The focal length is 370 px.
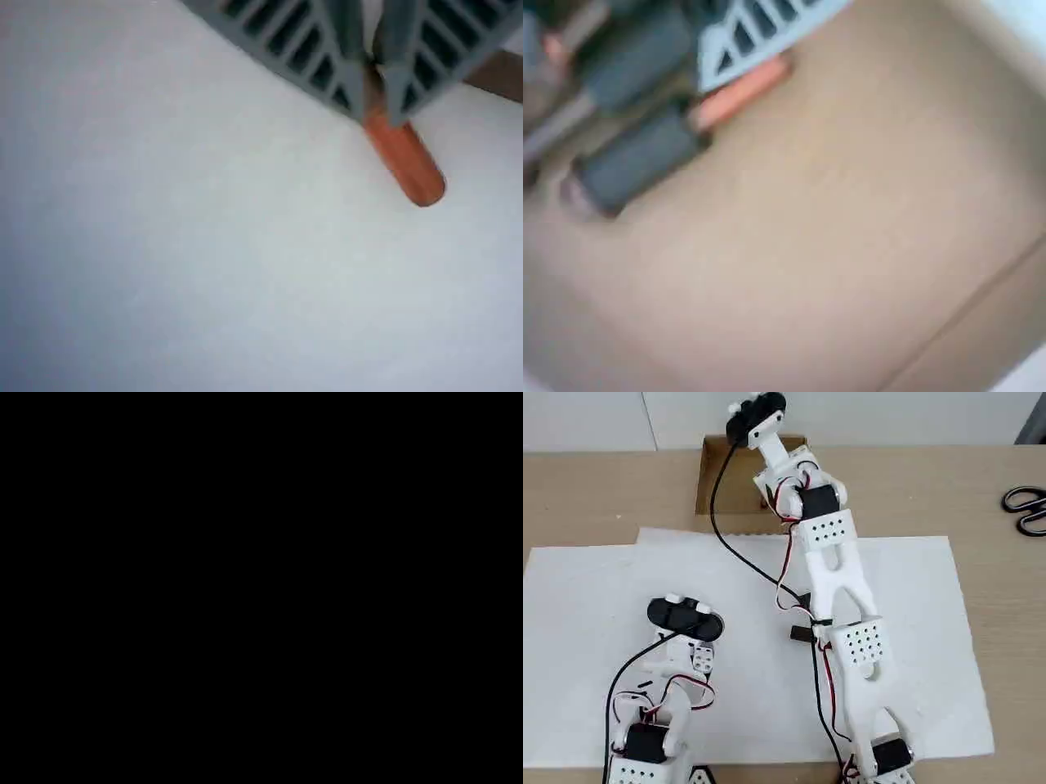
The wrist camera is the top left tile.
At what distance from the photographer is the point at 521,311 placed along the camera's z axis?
0.472 feet

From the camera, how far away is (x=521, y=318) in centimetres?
14.3
